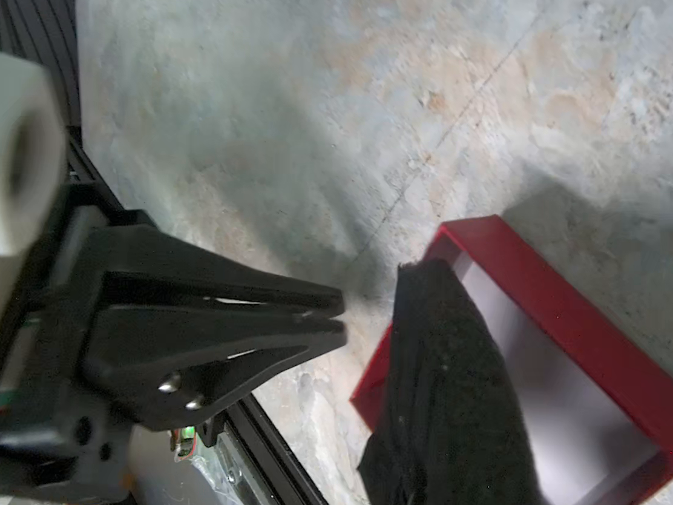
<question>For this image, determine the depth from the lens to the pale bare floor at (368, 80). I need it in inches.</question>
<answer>It's about 6.9in away.</answer>
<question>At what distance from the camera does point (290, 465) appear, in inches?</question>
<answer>About 10.4in.</answer>
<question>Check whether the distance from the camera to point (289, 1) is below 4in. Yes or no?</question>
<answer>No.</answer>
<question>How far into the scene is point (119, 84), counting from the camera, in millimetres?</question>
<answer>I'd estimate 412mm.</answer>
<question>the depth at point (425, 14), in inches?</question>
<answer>I'd estimate 5.8in.</answer>
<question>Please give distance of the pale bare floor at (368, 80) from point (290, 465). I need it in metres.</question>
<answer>My estimate is 0.215m.</answer>
